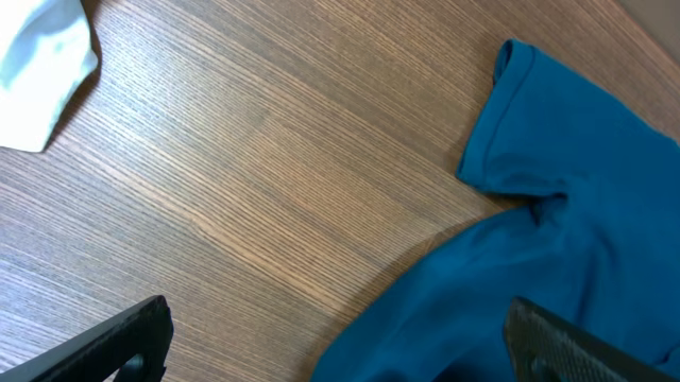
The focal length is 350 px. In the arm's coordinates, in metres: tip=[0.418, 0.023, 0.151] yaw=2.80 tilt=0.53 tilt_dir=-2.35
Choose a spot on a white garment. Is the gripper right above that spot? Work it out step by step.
White garment: at (48, 57)
Going straight down, the gripper lands at: (285, 241)
Error right in the picture: about -0.141 m
Error up in the picture: about 0.112 m
Picture right, in the arm's axes = (cos(yaw), sin(yaw)) = (cos(2.80), sin(2.80)) = (-0.942, 0.335)
Picture up, in the arm's axes = (-sin(yaw), cos(yaw)) = (-0.335, -0.942)
Move = error right * picture right + error up * picture up = -0.141 * (-0.942, 0.335) + 0.112 * (-0.335, -0.942) = (0.095, -0.153) m
Target = tip + move = (0.418, 0.023) + (0.095, -0.153) = (0.513, -0.130) m
Length of the move = sqrt(0.095^2 + (-0.153)^2) = 0.180 m
Lined up (within 0.02 m)? 0.180 >= 0.02, so no
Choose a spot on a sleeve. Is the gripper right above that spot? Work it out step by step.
Sleeve: at (558, 136)
Going straight down, the gripper lands at: (285, 241)
Error right in the picture: about 0.236 m
Error up in the picture: about 0.087 m
Picture right, in the arm's axes = (cos(yaw), sin(yaw)) = (cos(2.80), sin(2.80)) = (-0.942, 0.335)
Picture up, in the arm's axes = (-sin(yaw), cos(yaw)) = (-0.335, -0.942)
Move = error right * picture right + error up * picture up = 0.236 * (-0.942, 0.335) + 0.087 * (-0.335, -0.942) = (-0.251, -0.003) m
Target = tip + move = (0.418, 0.023) + (-0.251, -0.003) = (0.167, 0.020) m
Length of the move = sqrt((-0.251)^2 + (-0.003)^2) = 0.251 m
Lined up (within 0.02 m)? 0.251 >= 0.02, so no
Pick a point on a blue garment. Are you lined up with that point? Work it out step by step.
Blue garment: at (577, 250)
Going straight down, the gripper lands at: (285, 241)
Error right in the picture: about 0.268 m
Error up in the picture: about -0.015 m
Picture right, in the arm's axes = (cos(yaw), sin(yaw)) = (cos(2.80), sin(2.80)) = (-0.942, 0.335)
Picture up, in the arm's axes = (-sin(yaw), cos(yaw)) = (-0.335, -0.942)
Move = error right * picture right + error up * picture up = 0.268 * (-0.942, 0.335) + (-0.015) * (-0.335, -0.942) = (-0.247, 0.104) m
Target = tip + move = (0.418, 0.023) + (-0.247, 0.104) = (0.171, 0.127) m
Length of the move = sqrt((-0.247)^2 + 0.104^2) = 0.268 m
Lined up (within 0.02 m)? 0.268 >= 0.02, so no
